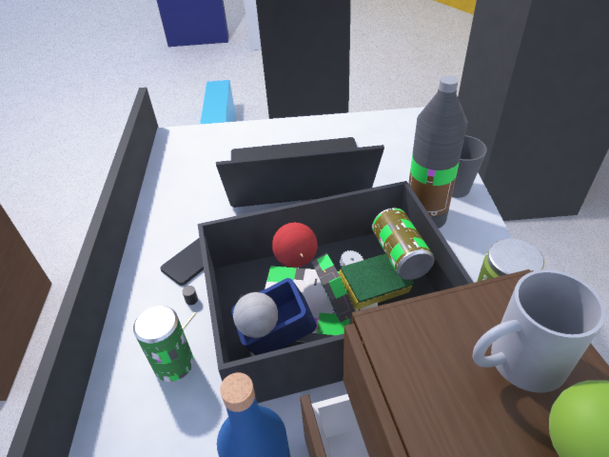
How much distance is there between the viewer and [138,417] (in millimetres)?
743

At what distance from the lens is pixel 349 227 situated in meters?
0.964

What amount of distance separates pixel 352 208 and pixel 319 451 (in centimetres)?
47.7

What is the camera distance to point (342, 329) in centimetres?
79.7

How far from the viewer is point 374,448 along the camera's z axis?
0.510 meters

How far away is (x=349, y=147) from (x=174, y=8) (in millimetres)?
2796

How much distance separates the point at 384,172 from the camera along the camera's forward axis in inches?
44.91

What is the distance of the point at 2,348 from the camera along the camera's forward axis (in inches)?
64.63

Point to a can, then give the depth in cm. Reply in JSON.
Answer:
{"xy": [402, 244], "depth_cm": 79.6}

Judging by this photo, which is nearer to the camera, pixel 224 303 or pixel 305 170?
pixel 224 303

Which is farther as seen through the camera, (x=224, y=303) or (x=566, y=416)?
(x=224, y=303)

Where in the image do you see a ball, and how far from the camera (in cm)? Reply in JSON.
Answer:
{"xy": [255, 314], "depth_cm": 69.4}

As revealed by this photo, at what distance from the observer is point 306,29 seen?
1884 millimetres

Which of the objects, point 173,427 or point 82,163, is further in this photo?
point 82,163

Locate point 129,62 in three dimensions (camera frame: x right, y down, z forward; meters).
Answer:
(-1.243, -1.183, 3.462)

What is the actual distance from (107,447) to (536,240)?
186.6cm

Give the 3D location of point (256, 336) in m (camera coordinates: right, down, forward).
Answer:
(-0.070, 0.158, 0.710)

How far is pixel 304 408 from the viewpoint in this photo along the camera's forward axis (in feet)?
1.980

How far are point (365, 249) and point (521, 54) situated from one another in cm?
106.4
